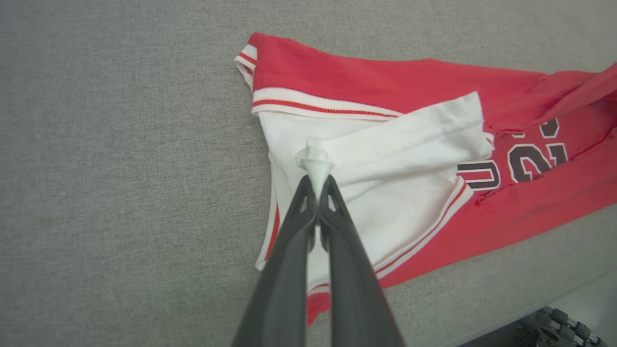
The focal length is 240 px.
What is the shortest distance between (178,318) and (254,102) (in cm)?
14.6

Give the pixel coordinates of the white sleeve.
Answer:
[385,159]

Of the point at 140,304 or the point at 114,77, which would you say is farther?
the point at 114,77

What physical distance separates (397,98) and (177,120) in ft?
0.552

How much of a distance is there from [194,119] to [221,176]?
4.7 centimetres

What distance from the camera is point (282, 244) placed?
0.069 meters

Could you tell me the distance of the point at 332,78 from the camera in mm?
179

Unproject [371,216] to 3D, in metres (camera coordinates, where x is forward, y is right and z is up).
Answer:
(0.161, 0.044, -0.036)

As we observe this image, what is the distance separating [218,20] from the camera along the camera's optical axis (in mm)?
195

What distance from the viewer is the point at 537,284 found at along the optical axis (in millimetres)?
196

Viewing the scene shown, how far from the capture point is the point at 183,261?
0.147 metres

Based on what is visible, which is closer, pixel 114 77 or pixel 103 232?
pixel 103 232

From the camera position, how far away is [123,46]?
6.91 inches

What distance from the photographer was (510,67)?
0.778 ft

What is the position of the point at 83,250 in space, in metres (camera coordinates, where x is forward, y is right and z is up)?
(0.138, -0.138, -0.053)

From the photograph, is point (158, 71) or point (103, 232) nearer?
point (103, 232)

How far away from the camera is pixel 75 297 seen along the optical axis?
0.132 metres

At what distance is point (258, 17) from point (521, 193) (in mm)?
269
